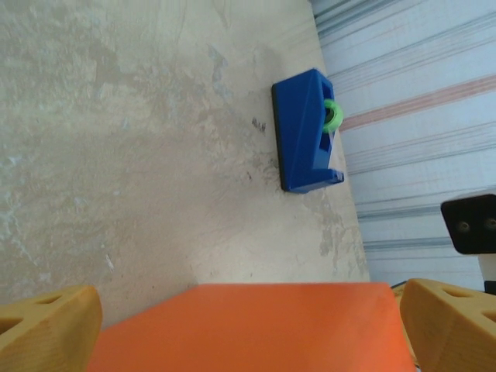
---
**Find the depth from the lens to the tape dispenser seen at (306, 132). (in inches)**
15

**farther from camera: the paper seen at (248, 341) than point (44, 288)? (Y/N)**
N

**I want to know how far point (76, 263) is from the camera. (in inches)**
7

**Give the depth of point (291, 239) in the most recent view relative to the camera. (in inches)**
16

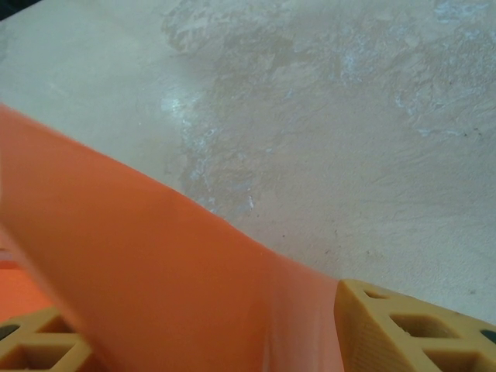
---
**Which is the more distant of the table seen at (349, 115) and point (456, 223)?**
table seen at (349, 115)

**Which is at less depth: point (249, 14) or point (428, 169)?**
point (428, 169)

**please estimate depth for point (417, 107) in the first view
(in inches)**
25

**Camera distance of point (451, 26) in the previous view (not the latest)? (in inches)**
23

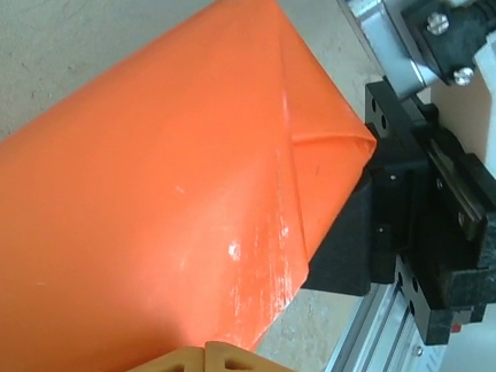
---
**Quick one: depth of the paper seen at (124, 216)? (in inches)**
3

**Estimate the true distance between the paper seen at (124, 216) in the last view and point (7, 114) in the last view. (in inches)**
7

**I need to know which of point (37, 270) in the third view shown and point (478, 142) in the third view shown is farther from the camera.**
point (478, 142) in the third view shown

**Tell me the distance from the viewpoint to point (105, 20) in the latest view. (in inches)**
10

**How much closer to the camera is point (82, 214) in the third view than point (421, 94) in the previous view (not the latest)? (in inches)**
5

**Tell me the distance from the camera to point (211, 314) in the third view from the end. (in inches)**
7

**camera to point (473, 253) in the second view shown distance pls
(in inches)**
7

